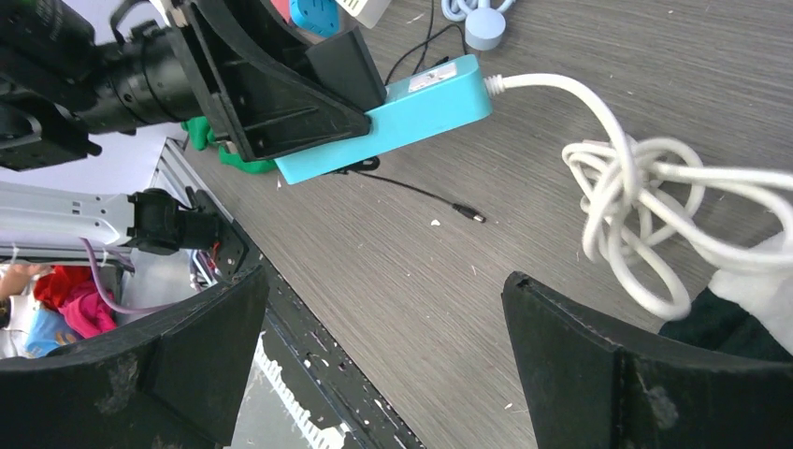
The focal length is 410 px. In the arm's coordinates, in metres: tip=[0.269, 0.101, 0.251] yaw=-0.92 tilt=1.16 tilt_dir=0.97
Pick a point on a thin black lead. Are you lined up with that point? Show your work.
Thin black lead: at (465, 211)
Going straight down, the gripper lands at: (556, 291)
Offset right in the image ≈ -0.080 m
Offset up in the image ≈ 0.080 m
Image right, in the arm's axes = (cos(yaw), sin(yaw)) = (cos(-0.92), sin(-0.92)) = (0.606, -0.796)
Image up, in the arm's axes = (-sin(yaw), cos(yaw)) = (0.796, 0.606)
Move = offset right × image right + offset up × image up = -0.080 × (0.606, -0.796) + 0.080 × (0.796, 0.606) = (0.015, 0.112) m
Goal = tip + move = (0.269, 0.101) + (0.015, 0.112) = (0.284, 0.213) m
Length of the move = √(0.015² + 0.112²) = 0.113 m
Lined up (within 0.02 m)? 0.113 ≥ 0.02, so no
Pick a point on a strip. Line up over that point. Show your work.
Strip: at (402, 122)
Going straight down, the gripper lands at: (556, 291)
Offset right in the image ≈ -0.050 m
Offset up in the image ≈ 0.109 m
Image right, in the arm's axes = (cos(yaw), sin(yaw)) = (cos(-0.92), sin(-0.92)) = (0.606, -0.796)
Image up, in the arm's axes = (-sin(yaw), cos(yaw)) = (0.796, 0.606)
Move = offset right × image right + offset up × image up = -0.050 × (0.606, -0.796) + 0.109 × (0.796, 0.606) = (0.056, 0.106) m
Goal = tip + move = (0.269, 0.101) + (0.056, 0.106) = (0.325, 0.207) m
Length of the move = √(0.056² + 0.106²) = 0.120 m
Lined up before moving (within 0.02 m)? 0.120 ≥ 0.02, so no
